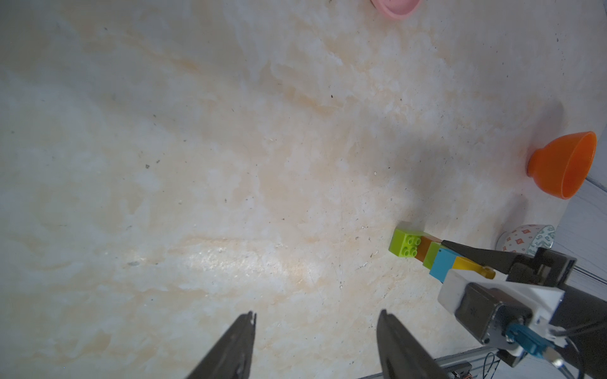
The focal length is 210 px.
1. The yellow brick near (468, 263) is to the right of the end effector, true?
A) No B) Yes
B
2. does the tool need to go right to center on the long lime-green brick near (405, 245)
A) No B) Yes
B
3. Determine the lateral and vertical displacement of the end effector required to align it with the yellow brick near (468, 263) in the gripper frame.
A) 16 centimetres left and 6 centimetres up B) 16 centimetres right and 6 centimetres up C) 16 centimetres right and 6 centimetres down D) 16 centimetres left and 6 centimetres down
C
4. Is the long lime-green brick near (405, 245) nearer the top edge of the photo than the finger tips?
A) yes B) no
A
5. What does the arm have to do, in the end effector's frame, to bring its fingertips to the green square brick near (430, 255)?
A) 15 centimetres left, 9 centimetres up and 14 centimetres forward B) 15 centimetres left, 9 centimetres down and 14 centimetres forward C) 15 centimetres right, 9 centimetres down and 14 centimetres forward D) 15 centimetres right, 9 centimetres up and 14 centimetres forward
C
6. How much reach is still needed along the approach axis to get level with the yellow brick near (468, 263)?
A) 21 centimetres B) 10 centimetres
B
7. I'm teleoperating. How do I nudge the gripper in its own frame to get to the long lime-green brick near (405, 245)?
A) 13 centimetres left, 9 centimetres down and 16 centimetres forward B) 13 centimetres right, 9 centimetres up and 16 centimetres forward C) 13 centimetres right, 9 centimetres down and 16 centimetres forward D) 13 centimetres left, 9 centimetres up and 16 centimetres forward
C
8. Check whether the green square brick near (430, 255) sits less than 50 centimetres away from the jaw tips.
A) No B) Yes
B
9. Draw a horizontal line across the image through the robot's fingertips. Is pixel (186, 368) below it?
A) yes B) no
A
